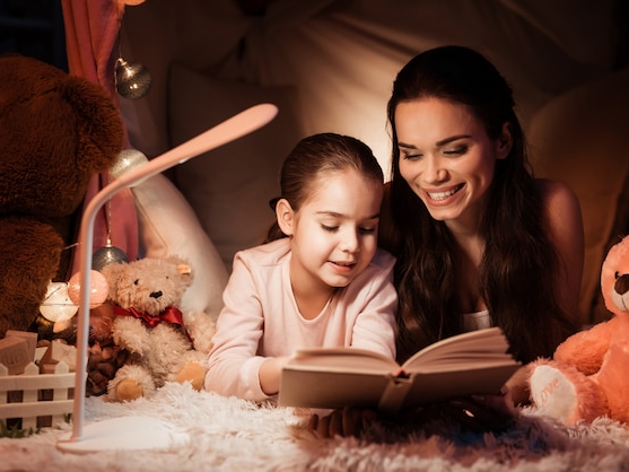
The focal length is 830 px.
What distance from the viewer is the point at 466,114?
5.56ft

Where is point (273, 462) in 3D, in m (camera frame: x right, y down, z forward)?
(-0.06, 0.32, 1.18)

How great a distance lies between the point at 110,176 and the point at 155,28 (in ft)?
1.78

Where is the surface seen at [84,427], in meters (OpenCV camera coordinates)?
(-0.36, 0.30, 1.33)

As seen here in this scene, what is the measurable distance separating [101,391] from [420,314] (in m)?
0.68

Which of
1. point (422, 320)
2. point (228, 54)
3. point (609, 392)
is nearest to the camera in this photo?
point (609, 392)

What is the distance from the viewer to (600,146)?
2.18m

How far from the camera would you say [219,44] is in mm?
2517

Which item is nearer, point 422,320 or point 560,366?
point 560,366

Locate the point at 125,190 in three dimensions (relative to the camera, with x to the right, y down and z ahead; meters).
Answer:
(-0.45, -0.11, 1.99)

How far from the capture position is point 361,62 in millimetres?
2463

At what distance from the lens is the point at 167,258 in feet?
6.33

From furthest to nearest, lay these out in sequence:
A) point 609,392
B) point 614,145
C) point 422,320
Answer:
point 614,145 > point 422,320 > point 609,392

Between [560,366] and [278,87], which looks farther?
[278,87]

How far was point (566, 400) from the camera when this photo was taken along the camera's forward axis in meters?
1.46

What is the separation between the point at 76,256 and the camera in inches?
73.1

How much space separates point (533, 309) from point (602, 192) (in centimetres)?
53

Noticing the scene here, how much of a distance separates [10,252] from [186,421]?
1.83ft

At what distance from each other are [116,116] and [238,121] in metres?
0.64

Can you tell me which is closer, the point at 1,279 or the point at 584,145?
the point at 1,279

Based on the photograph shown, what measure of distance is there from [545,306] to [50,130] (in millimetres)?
1091

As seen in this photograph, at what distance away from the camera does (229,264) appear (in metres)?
2.29

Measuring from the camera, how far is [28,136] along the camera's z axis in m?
1.68
